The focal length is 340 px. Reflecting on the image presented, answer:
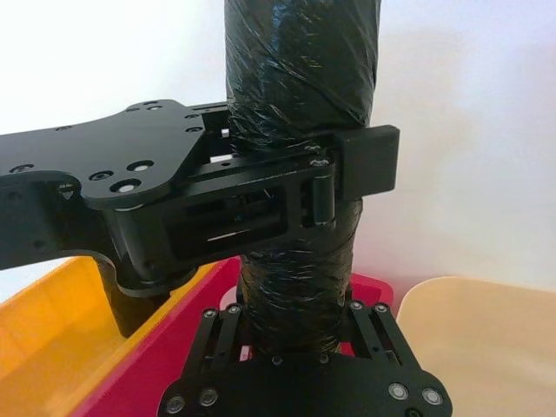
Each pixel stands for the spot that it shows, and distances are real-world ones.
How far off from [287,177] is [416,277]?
0.932ft

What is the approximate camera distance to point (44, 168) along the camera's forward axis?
0.262 feet

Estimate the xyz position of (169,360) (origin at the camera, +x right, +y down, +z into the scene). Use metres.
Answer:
(-0.096, 0.132, 0.296)

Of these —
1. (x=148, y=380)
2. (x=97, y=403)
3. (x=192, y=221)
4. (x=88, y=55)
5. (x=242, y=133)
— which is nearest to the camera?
(x=192, y=221)

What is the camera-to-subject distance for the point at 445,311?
30.8 cm

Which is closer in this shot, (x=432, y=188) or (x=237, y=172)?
(x=237, y=172)

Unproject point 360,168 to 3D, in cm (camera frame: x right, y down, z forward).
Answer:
(2.3, -1.1, 9.8)

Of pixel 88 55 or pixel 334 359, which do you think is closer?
pixel 334 359

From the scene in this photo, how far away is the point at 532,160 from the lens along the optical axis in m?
0.242

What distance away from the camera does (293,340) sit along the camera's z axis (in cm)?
13.6

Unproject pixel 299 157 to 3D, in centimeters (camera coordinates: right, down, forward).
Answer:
(0.5, -1.4, 9.3)

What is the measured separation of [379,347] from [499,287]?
218 millimetres

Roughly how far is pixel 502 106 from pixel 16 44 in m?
0.521

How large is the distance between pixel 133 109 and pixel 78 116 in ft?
1.182

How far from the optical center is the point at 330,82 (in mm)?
93

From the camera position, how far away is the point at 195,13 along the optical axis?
0.296 metres

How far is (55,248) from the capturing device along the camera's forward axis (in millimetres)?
88

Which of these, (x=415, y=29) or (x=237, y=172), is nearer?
(x=237, y=172)

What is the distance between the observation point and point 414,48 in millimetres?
240

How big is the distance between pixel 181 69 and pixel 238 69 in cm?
26.4

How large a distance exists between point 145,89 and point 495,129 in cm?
32.5

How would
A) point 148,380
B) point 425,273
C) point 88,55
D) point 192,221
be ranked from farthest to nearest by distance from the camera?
1. point 88,55
2. point 425,273
3. point 148,380
4. point 192,221

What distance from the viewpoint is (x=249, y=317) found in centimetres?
14.2
